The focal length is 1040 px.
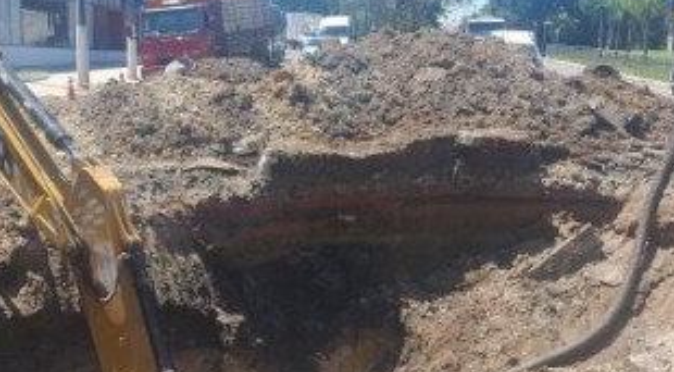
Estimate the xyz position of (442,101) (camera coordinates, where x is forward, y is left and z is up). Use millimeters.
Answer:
(11851, -1182, 956)

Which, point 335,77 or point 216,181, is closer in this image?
point 216,181

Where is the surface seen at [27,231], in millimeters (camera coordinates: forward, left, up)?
(8992, 2740, -403)

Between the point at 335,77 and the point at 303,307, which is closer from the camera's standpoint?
the point at 303,307

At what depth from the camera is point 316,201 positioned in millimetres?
10665

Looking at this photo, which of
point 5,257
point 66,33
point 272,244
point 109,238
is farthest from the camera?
point 66,33

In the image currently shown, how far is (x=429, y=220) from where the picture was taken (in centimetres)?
1098

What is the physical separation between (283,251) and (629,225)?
345 centimetres

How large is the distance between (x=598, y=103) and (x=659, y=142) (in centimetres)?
100

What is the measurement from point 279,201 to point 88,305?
4.53 m

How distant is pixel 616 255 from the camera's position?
896cm

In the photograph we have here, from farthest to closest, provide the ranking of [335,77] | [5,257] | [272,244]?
[335,77]
[272,244]
[5,257]

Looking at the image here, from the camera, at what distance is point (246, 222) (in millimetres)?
10363

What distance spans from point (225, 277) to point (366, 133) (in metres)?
2.29

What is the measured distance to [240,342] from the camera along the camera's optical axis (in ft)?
33.3

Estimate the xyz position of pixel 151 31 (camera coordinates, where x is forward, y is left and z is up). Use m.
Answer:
(26.17, 4.73, 3.92)

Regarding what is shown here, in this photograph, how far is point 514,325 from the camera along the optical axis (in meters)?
8.49

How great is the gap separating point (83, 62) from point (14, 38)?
1513 cm

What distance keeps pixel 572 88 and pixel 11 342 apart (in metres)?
7.76

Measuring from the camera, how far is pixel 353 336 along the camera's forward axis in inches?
409

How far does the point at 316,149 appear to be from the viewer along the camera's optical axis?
10.7 metres

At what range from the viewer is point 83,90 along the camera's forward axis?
2563cm

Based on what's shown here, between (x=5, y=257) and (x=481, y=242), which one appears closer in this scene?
(x=5, y=257)
